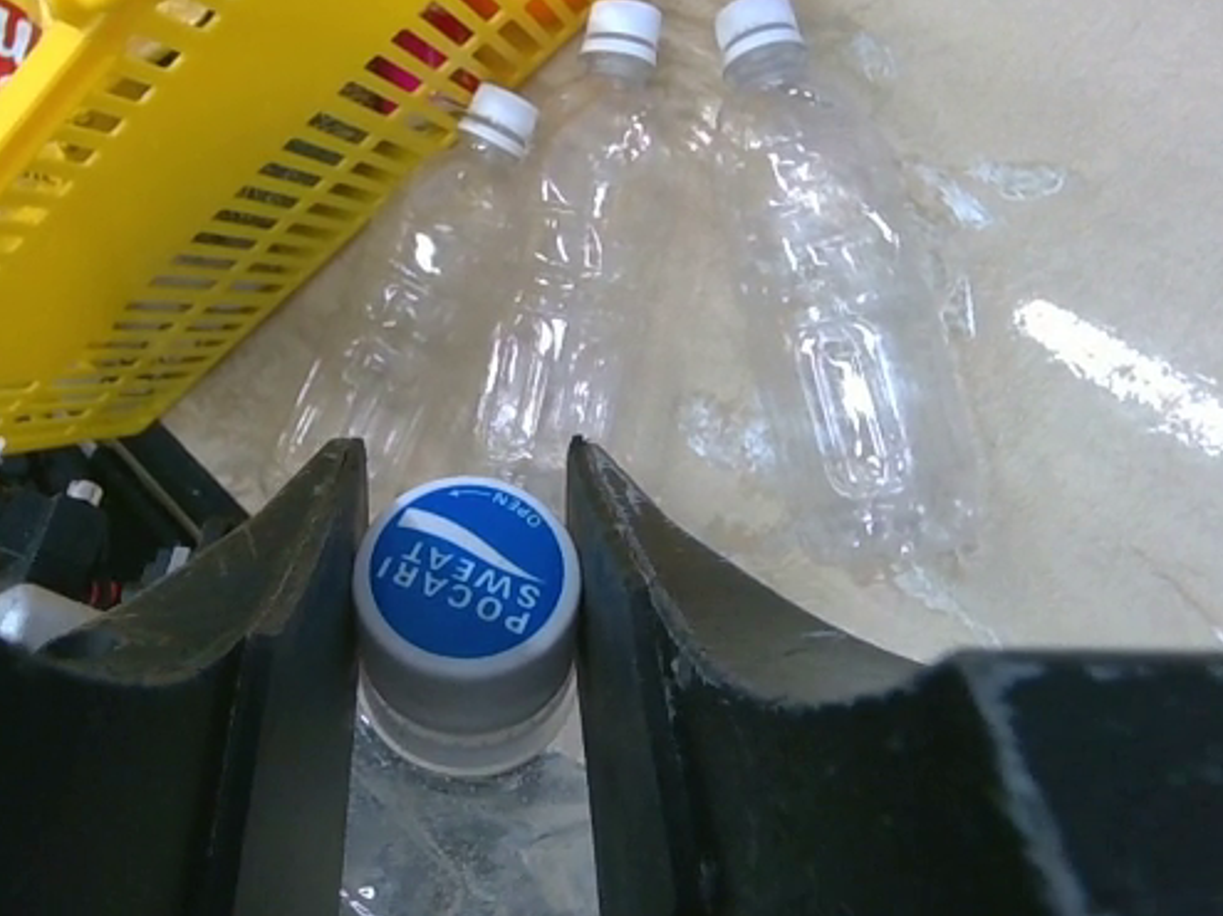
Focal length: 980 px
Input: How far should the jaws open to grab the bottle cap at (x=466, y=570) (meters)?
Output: 0.026 meters wide.
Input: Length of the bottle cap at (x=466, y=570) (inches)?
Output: Somewhere around 1.6 inches.
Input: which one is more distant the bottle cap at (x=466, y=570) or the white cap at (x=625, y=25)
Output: The white cap is the more distant one.
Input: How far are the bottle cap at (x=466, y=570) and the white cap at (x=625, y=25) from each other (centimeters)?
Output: Somewhere around 32.0 centimeters.
